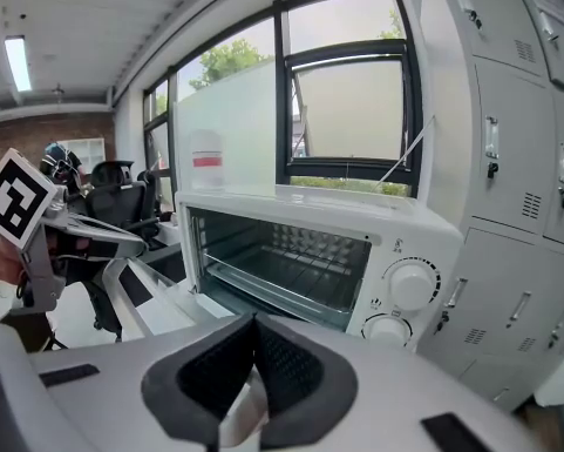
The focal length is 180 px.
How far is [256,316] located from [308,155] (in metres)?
1.440

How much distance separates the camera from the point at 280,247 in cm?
51.9

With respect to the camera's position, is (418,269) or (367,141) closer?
(418,269)

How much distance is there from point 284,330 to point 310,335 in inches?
0.55

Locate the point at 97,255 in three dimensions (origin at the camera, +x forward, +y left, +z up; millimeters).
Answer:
(129, 194, -32)

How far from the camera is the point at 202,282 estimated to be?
0.373 metres

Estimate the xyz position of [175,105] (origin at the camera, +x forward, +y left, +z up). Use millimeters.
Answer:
(1769, 1324, 1578)

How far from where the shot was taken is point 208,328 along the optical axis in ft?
0.274

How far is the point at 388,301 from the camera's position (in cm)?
15.6

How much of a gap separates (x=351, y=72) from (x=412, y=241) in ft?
4.699

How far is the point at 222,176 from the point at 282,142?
19.84 inches

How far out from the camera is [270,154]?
1404 millimetres

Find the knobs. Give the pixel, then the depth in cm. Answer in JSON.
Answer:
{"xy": [412, 283], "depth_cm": 13.1}

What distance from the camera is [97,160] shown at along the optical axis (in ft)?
6.912

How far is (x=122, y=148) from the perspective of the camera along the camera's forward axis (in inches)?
87.35

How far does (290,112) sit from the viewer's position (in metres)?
1.195

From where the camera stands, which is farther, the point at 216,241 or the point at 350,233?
the point at 216,241
